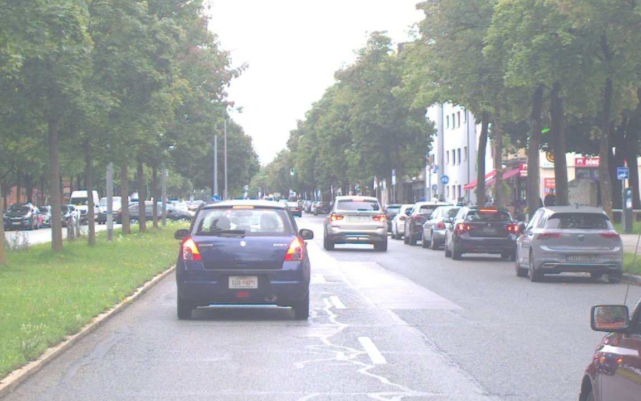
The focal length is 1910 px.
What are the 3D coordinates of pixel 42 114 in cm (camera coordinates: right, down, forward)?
(-569, -175, 3894)

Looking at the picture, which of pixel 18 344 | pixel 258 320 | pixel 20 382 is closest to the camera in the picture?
pixel 20 382

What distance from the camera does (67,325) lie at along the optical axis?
1909 cm

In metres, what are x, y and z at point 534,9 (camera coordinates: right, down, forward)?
(4.90, -4.36, 43.93)

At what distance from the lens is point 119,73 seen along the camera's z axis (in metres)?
41.5

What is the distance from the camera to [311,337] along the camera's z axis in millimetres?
20602

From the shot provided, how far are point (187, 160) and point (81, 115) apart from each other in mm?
27977

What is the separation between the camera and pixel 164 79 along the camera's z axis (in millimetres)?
40023

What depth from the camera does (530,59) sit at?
46.7 m

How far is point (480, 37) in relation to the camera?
5258cm

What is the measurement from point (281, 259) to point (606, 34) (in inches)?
889

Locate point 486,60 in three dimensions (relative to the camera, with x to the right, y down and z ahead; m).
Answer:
(4.57, -3.81, 52.57)

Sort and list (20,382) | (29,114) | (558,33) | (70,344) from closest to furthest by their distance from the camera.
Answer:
(20,382)
(70,344)
(29,114)
(558,33)

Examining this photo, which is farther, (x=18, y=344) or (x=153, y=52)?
(x=153, y=52)

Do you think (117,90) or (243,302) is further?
(117,90)

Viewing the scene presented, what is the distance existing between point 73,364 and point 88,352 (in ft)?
3.66

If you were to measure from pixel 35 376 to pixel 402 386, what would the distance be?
2915 mm

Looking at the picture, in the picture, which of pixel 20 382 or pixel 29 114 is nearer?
pixel 20 382

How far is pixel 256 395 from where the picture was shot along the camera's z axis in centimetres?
1466

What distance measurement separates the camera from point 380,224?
56.7 meters

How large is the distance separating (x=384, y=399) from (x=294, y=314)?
10464 millimetres

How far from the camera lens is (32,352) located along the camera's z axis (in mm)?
16204

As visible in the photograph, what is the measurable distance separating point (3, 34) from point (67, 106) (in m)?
14.8
